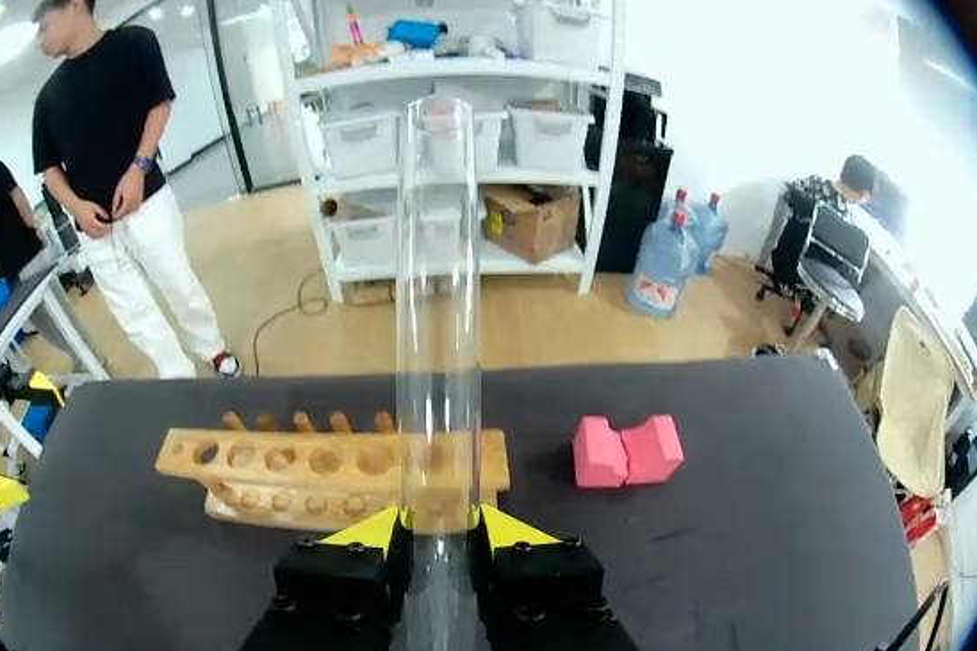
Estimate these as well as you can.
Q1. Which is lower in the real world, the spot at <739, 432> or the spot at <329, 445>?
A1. the spot at <739, 432>

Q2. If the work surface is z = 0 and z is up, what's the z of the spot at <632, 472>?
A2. about 0.6 inches

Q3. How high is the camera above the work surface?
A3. about 10.8 inches

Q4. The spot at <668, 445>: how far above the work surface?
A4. about 1.5 inches

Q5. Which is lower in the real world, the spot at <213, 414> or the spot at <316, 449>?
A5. the spot at <213, 414>

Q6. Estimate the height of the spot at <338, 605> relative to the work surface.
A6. about 7.7 inches

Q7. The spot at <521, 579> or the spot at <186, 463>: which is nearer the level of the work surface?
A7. the spot at <186, 463>

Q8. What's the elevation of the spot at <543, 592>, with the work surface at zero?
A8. about 7.6 inches

